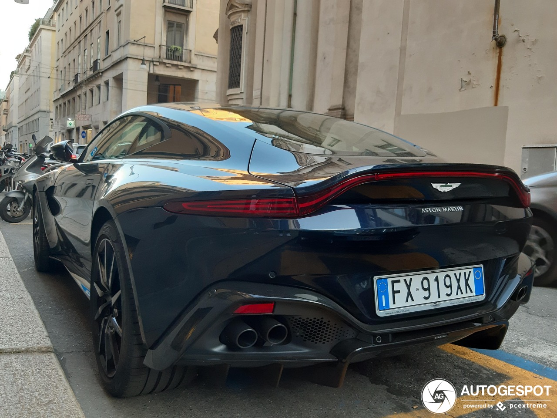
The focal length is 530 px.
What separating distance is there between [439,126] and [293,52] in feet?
20.8

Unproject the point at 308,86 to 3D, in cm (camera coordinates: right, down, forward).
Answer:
(82, -336, 1455)

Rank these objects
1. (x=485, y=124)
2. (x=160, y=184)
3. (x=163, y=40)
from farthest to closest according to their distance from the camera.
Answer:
(x=163, y=40)
(x=485, y=124)
(x=160, y=184)

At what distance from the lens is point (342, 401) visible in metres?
2.28

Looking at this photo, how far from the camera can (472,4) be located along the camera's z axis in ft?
30.4

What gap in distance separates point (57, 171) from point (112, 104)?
32.4 metres

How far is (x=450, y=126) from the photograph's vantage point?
9.73 metres

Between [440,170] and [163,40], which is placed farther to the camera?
[163,40]

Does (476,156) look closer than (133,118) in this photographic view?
No

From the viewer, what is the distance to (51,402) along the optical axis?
211 centimetres

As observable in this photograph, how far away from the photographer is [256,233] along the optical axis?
177 cm

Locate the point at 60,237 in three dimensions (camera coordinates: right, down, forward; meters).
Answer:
(-1.47, 0.19, 3.59)

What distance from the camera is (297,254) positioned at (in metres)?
1.77

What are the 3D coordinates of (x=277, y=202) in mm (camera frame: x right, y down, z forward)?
(-4, -23, 1778)

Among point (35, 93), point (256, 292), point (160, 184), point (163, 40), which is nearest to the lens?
point (256, 292)

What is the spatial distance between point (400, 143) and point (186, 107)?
1.13 metres

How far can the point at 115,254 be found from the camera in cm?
219

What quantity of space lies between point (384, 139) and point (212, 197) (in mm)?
1212

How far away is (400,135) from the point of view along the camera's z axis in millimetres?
10914

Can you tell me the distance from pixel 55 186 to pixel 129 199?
1.86 m

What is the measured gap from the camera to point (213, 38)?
34219 millimetres

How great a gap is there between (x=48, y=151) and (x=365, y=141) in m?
6.55

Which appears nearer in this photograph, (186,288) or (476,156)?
(186,288)
